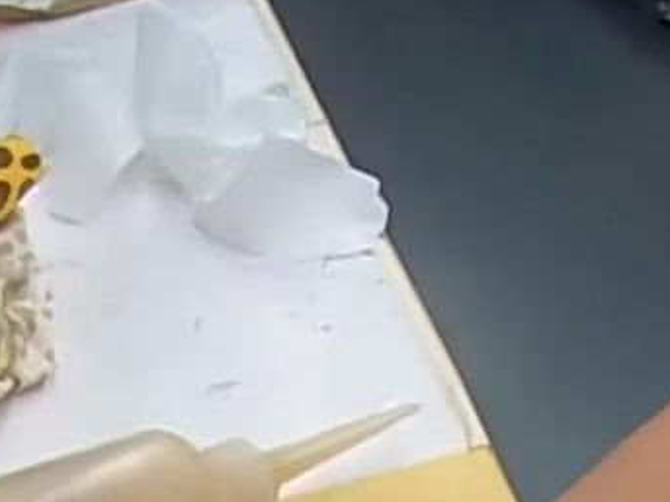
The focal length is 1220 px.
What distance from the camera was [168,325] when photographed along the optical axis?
0.547 meters

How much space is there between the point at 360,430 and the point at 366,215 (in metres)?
0.198

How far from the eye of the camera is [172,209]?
0.646m

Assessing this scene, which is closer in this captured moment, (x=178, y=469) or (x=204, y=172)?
(x=178, y=469)

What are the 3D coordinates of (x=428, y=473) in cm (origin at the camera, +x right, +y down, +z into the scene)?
(3.4, 8.1, 44.8)

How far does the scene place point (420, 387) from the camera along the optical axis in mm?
503

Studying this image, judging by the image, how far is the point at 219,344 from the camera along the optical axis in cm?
52.5

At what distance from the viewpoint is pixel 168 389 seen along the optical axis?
52.2cm

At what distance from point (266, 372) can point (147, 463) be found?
0.153 meters

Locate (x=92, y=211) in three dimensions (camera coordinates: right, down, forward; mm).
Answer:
(-130, -21, 649)

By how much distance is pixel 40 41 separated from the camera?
0.894m

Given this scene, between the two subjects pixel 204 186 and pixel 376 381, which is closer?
pixel 376 381

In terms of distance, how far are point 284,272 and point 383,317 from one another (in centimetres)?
5.8

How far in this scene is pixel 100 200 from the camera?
0.656m

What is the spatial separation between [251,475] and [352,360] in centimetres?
12.3

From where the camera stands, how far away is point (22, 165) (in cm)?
56.8

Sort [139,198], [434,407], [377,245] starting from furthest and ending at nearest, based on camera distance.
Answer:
1. [139,198]
2. [377,245]
3. [434,407]

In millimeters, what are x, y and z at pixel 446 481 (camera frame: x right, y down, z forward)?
(40, 83, 444)

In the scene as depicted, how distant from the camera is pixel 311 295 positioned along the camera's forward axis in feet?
1.819

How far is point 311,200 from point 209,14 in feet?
0.965

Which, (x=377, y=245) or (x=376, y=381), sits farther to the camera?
(x=377, y=245)

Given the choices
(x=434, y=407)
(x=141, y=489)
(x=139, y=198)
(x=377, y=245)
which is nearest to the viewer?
(x=141, y=489)

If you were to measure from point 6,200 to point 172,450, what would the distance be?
22.2cm
